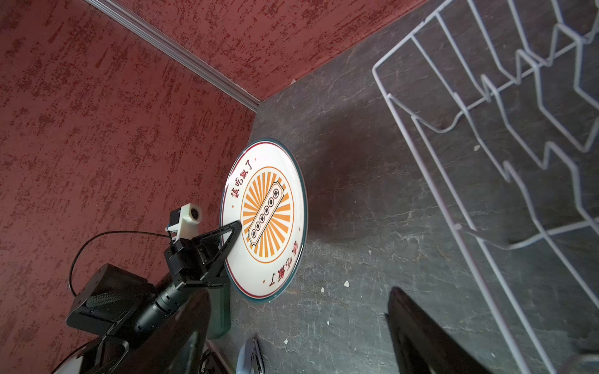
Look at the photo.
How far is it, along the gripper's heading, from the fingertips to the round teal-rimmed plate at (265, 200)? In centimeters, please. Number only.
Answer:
19.3
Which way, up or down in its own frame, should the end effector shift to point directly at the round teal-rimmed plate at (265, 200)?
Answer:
down
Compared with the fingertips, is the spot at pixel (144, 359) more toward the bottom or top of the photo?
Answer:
bottom
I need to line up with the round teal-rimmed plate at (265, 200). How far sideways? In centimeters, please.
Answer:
4.0 left
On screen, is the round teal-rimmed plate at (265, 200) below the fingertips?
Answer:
no
